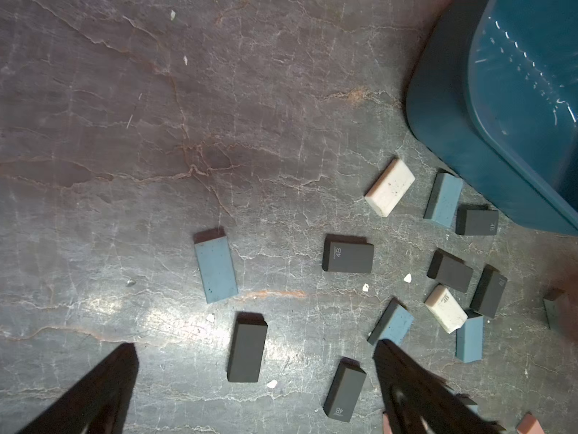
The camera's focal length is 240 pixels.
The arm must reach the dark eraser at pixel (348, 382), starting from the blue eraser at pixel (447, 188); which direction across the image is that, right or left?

Left.

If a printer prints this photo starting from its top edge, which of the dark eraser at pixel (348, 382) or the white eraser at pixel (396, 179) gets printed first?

The white eraser.

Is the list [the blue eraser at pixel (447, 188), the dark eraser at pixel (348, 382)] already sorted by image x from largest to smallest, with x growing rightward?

Yes.

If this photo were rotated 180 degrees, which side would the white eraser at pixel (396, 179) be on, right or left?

Left.

